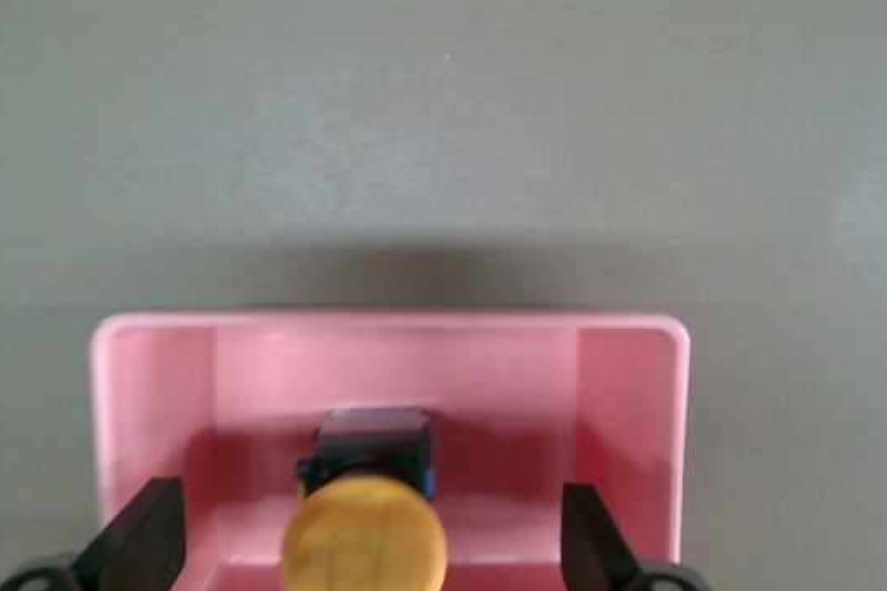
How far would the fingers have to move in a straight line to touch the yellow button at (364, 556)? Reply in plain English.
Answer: Right now, the yellow button at (364, 556) is 0.019 m from the gripper tips.
